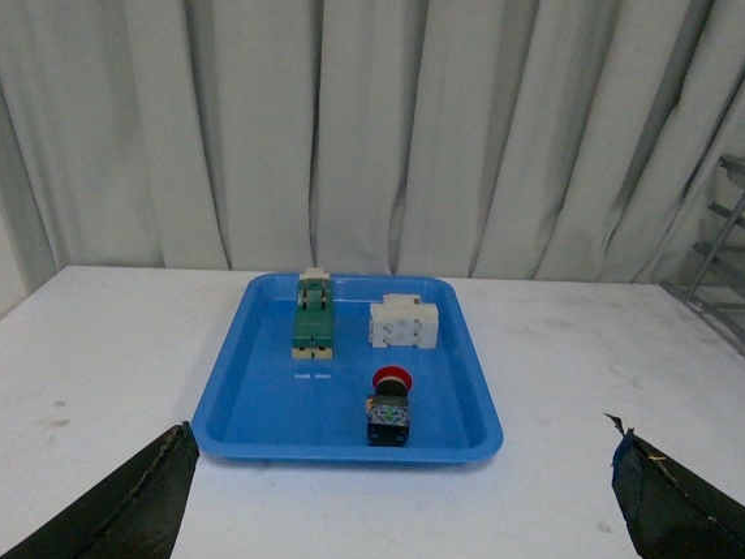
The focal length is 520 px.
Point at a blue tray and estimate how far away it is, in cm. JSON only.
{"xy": [271, 404], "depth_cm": 51.0}
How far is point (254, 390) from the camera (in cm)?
52.7
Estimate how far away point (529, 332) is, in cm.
63.2
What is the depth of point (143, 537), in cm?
8.1
